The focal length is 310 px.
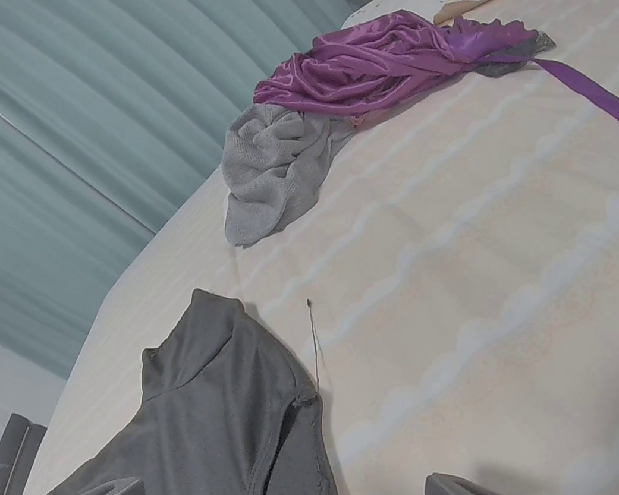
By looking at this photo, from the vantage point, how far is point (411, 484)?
0.349 feet

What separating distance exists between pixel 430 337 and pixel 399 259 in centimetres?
6.9

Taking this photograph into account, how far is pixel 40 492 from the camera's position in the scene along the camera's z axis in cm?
38.6

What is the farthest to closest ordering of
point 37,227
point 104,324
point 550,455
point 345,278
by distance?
point 37,227
point 104,324
point 345,278
point 550,455

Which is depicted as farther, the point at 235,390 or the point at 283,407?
the point at 235,390

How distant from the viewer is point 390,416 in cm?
13.8

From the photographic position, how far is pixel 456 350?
142mm

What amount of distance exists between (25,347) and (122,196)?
153.5 centimetres

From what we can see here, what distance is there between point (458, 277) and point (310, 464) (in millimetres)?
136

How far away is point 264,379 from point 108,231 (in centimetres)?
172.1

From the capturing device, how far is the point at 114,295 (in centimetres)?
112.7

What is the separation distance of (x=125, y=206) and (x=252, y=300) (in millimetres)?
1535

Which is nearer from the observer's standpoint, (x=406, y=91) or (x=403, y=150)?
(x=403, y=150)

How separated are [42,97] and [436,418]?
6.128 feet

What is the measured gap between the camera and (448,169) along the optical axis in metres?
0.250

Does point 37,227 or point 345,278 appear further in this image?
point 37,227

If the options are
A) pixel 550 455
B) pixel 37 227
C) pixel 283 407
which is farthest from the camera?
pixel 37 227

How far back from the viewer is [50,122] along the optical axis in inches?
47.61

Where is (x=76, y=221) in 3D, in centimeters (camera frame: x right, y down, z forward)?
(-127.0, -20.9, 145.8)

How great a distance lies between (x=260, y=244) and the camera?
0.388 metres

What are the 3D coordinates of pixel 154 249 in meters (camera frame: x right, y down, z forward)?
(-0.548, -0.011, 1.033)

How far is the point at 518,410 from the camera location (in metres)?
0.103

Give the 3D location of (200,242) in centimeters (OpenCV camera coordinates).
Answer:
(-21.6, -1.6, 60.1)
